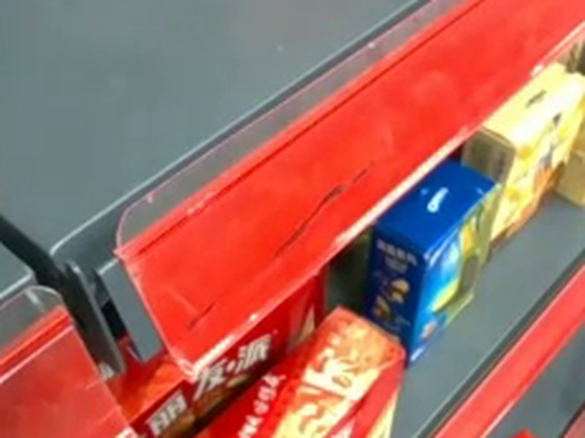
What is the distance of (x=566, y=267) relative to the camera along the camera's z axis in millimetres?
752

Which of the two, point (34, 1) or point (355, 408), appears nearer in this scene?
point (34, 1)

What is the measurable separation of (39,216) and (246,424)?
0.34 meters

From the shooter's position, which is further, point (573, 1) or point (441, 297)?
point (441, 297)

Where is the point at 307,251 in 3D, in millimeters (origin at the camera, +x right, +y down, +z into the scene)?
(3, 9, 221)

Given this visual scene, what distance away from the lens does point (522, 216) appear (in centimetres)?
74.8

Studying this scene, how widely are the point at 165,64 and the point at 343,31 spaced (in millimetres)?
53

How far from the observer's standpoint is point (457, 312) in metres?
0.70

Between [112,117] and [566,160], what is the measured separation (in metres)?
0.63

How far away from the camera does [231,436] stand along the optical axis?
492 millimetres

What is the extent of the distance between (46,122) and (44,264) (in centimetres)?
4.4

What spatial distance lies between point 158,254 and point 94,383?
0.109 ft

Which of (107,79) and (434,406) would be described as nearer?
(107,79)

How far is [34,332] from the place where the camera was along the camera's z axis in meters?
0.18

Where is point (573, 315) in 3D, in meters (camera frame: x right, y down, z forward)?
(0.236, 0.082, 0.725)

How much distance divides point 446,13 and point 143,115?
10.2 cm

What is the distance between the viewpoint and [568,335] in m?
0.72

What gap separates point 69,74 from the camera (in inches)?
8.84

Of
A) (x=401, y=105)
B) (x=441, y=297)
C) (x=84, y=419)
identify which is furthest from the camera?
(x=441, y=297)

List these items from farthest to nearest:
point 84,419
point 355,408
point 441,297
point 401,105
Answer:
point 441,297, point 355,408, point 401,105, point 84,419

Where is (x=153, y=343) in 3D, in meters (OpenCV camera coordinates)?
(-0.033, 0.029, 0.194)

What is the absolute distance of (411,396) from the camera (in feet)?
2.14

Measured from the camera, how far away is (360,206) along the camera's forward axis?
23.4cm
